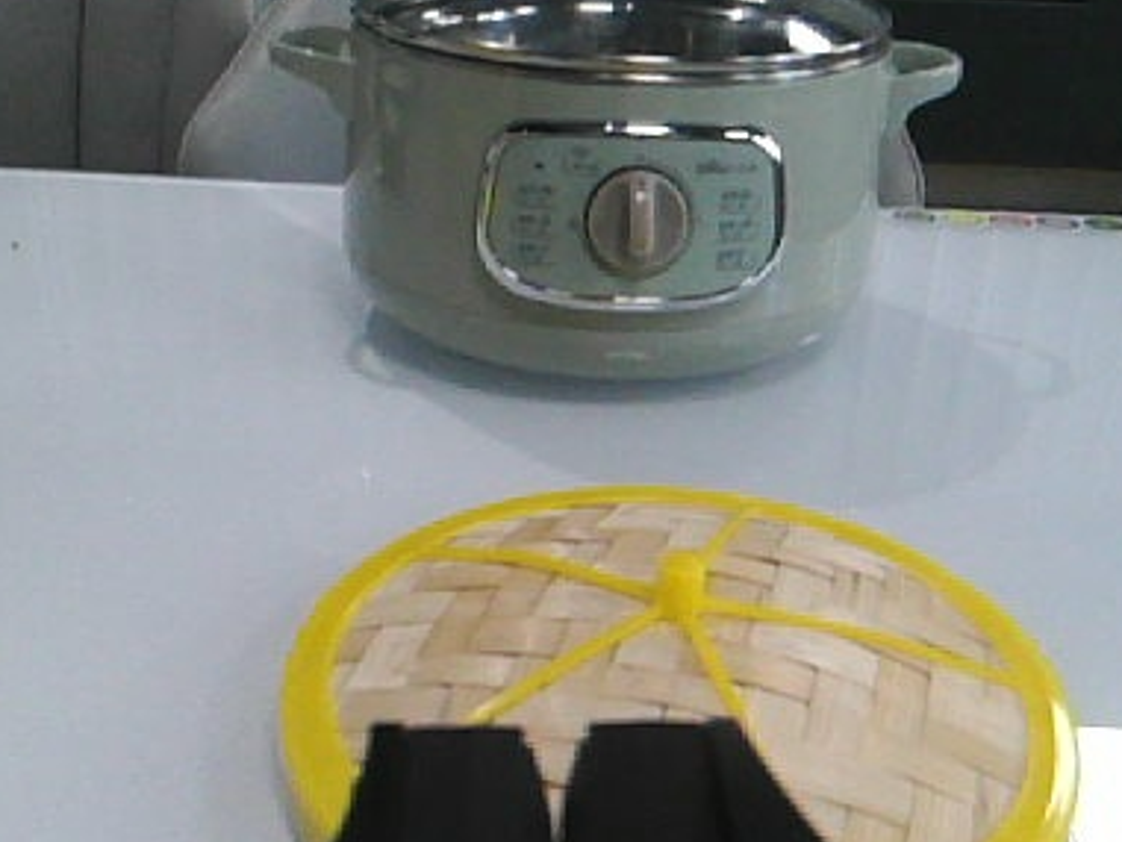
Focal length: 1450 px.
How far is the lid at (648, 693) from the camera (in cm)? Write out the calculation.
Actual size ≈ 21.3 cm
Opposite edges: (304, 631), (1072, 771)
Size in pixels = √((1072 − 304)² + (771 − 631)²) = 781 px
Distance from the camera = focal length × actual size ÷ size in pixels = 1450 × 21.3 ÷ 781 = 39.5 cm
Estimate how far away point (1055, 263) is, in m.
0.813
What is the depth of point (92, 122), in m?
1.530
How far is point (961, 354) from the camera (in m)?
0.688
